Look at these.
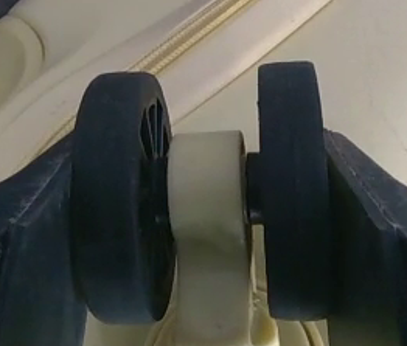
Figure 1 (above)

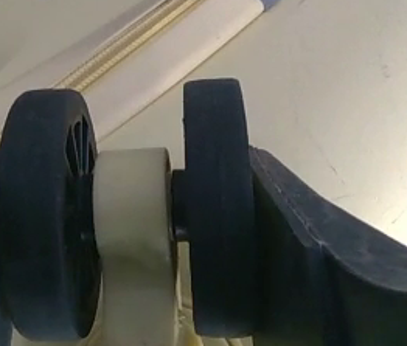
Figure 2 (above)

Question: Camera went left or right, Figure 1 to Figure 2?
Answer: Right.

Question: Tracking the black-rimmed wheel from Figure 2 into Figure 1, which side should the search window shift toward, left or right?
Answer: Right.

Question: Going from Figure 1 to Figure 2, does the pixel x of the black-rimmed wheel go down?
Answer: Yes.

